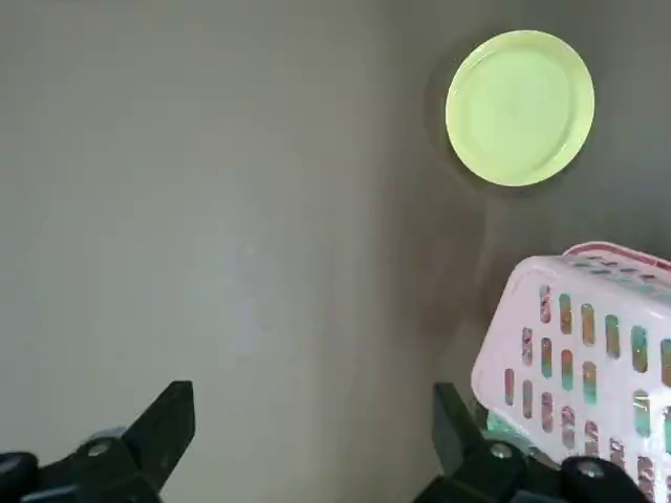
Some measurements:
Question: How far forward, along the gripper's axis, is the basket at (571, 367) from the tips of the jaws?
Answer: 151 mm.

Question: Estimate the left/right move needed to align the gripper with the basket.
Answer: 186 mm right.

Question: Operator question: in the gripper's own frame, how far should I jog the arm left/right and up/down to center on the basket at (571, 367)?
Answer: 186 mm right; 53 mm down.

